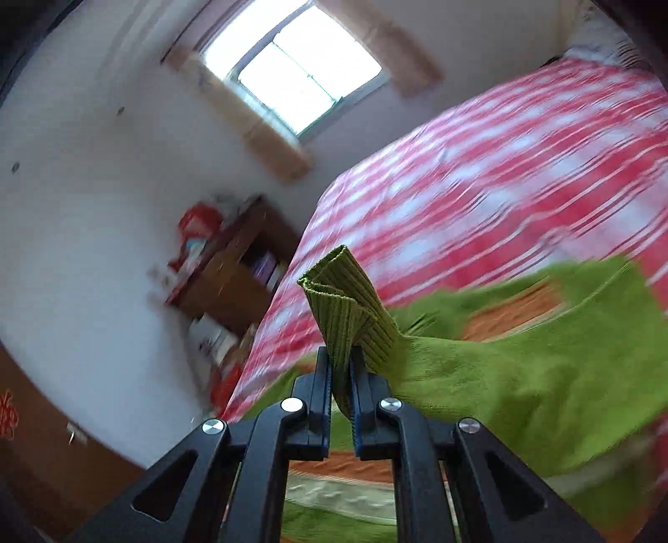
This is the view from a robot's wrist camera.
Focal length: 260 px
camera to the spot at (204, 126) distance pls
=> Somewhere near 188.1 cm.
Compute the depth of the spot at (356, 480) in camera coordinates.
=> Around 23.1 cm.
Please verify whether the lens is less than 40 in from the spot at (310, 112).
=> no
